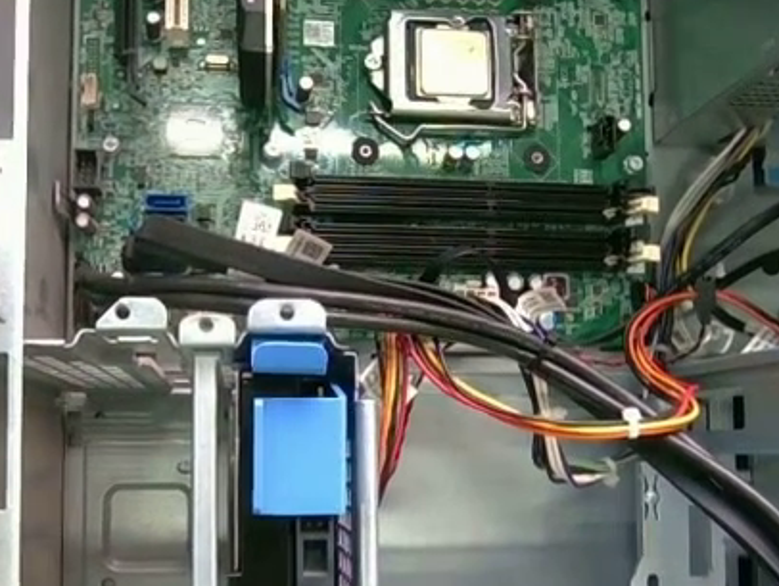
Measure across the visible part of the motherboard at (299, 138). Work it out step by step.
Physical size: about 24.5 cm
Edges: (75, 138), (645, 138)
Size in pixels = 645 - 75 = 570 px
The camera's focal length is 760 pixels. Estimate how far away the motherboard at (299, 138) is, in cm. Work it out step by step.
Distance = focal length * physical size / size in pixels = 760 * 24.5 / 570 = 32.7 cm
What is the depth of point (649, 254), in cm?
30.8
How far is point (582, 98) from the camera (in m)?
0.33
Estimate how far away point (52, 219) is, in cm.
28.0
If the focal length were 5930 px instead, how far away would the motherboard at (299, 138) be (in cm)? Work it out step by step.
Distance = focal length * physical size / size in pixels = 5930 * 24.5 / 570 = 254.9 cm
